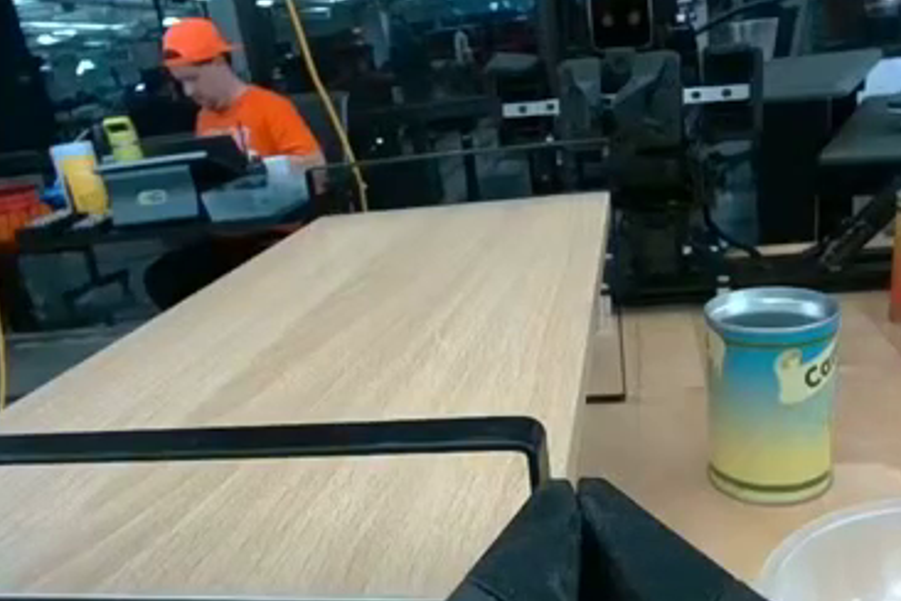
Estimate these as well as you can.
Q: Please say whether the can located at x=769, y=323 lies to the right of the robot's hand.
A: yes
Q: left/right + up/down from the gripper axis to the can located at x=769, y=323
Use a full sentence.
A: The in-plane displacement from the gripper axis to the can located at x=769, y=323 amounts to 12.7 centimeters right and 5.9 centimeters down.
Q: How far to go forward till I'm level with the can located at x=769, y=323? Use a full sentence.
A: Along where the gripper points, the separation between its tips and the can located at x=769, y=323 is 28.7 centimeters.
